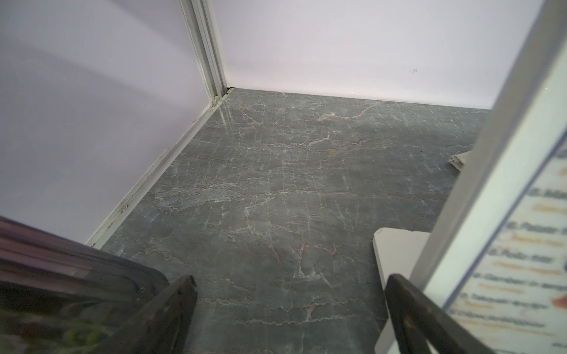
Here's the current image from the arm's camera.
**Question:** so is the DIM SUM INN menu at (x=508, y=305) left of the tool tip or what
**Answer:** No.

